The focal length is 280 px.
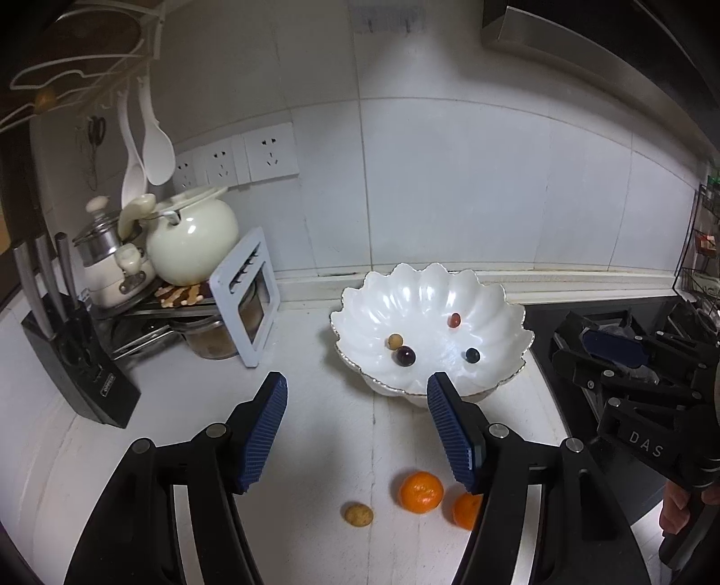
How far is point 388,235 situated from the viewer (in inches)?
18.67

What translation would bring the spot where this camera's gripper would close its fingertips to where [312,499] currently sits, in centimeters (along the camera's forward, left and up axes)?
(11.1, 4.7, -17.5)

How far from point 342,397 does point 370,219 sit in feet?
0.958

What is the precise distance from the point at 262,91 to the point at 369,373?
0.461m

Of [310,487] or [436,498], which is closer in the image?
[436,498]

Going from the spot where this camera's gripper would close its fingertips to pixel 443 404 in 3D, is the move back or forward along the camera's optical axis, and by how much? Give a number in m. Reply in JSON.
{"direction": "back", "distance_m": 0.035}

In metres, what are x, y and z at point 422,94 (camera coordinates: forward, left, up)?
(0.323, -0.101, 0.322)

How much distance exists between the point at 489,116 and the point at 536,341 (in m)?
0.379

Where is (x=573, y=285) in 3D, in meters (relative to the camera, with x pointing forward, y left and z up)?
(0.486, -0.492, 0.046)

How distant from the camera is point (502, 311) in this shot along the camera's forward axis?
0.398m

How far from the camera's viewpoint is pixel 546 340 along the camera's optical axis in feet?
1.269

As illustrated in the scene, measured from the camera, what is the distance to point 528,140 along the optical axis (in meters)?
0.342

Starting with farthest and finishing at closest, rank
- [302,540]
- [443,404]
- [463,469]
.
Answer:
[302,540], [443,404], [463,469]

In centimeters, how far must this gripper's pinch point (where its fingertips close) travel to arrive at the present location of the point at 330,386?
25.6

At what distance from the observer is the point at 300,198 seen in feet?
1.439

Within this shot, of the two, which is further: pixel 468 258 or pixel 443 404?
pixel 468 258

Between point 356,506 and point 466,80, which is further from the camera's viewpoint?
point 466,80

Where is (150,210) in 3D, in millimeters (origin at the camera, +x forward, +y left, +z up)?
(266, 262, 120)

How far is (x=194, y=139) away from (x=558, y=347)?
0.724 meters

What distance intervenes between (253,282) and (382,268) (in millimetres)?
236

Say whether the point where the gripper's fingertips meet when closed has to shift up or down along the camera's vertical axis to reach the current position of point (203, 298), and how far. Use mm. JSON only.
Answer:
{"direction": "up", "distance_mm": 45}

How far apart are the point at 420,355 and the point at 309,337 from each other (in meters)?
0.186

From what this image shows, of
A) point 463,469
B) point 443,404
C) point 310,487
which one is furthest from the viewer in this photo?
point 310,487

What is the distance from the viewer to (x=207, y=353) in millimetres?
412

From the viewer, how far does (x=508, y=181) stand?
39.4cm

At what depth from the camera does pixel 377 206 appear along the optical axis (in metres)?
0.444

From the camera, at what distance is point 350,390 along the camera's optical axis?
365 mm
